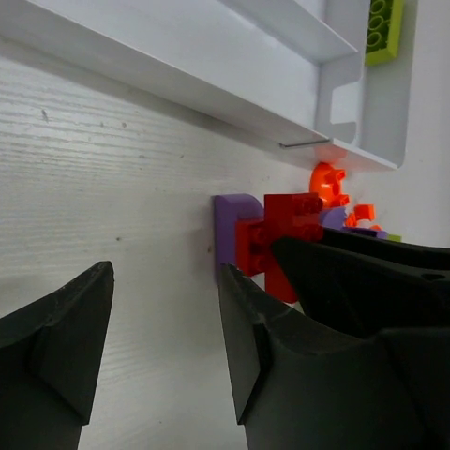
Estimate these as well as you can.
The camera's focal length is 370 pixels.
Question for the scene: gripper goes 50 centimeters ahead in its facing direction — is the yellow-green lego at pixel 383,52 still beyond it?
no

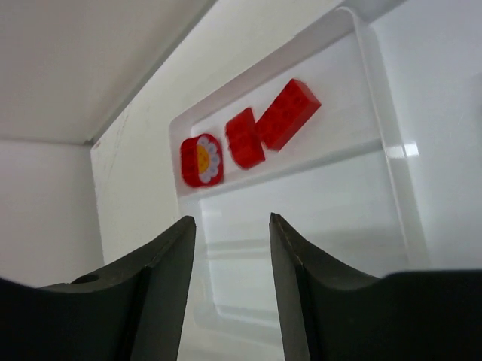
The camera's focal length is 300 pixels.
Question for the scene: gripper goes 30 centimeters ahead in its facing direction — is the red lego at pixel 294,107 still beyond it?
no

